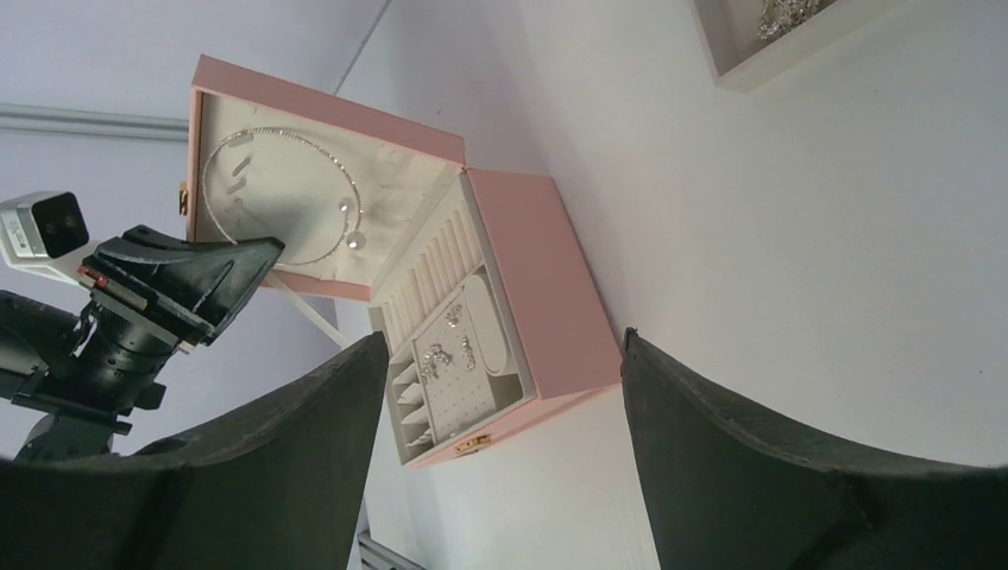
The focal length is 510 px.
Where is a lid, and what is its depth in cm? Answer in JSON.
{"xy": [327, 175], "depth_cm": 38.1}
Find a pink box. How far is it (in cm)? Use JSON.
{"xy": [467, 228], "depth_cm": 37.9}
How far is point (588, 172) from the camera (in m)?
0.371
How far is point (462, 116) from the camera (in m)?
0.504
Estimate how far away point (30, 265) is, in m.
0.354
